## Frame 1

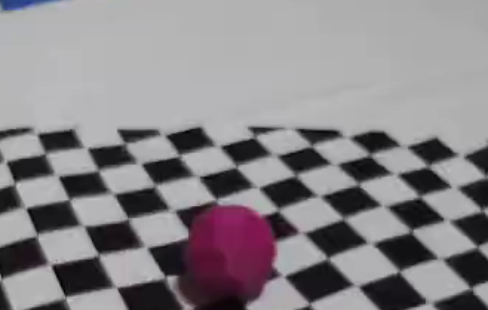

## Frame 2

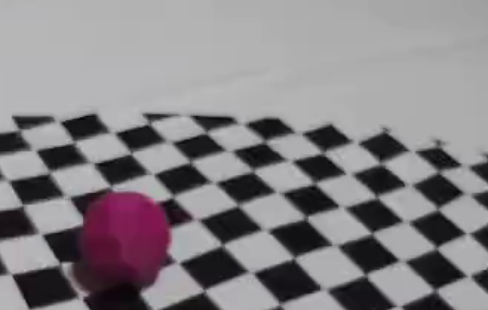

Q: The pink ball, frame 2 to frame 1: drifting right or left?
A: right
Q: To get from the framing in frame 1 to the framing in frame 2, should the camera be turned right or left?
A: right
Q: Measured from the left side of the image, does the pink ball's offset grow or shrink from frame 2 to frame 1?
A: grow
